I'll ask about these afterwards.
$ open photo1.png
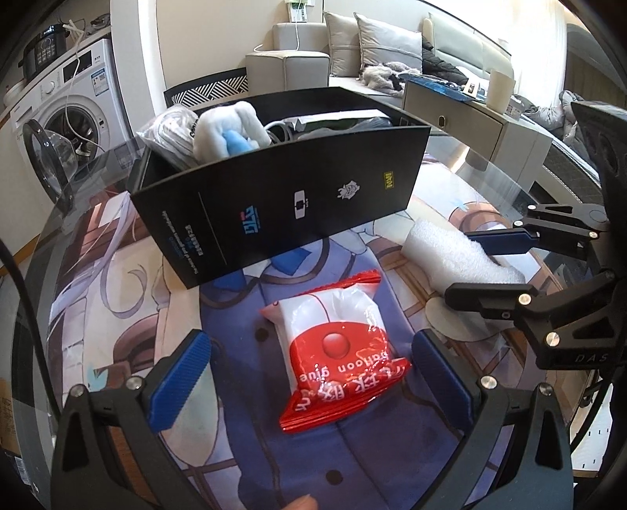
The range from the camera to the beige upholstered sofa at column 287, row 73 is 67 centimetres.
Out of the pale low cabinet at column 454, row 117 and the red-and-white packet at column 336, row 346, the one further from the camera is the pale low cabinet.
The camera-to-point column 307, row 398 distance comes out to 8 centimetres.
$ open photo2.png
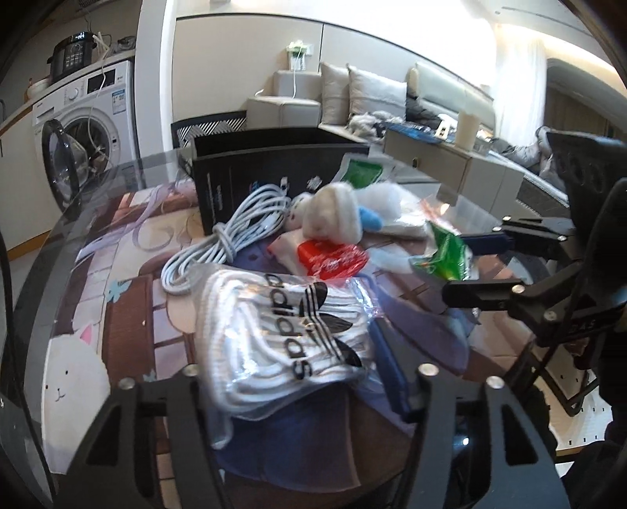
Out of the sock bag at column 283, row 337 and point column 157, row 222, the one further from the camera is point column 157, row 222.
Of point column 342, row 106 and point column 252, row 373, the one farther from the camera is point column 342, row 106.
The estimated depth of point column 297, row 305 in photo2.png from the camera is 10 centimetres.
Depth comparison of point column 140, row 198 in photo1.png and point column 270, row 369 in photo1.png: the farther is point column 270, row 369 in photo1.png.
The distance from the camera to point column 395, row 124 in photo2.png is 82 centimetres.
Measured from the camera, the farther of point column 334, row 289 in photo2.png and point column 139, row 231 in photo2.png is point column 139, row 231 in photo2.png.
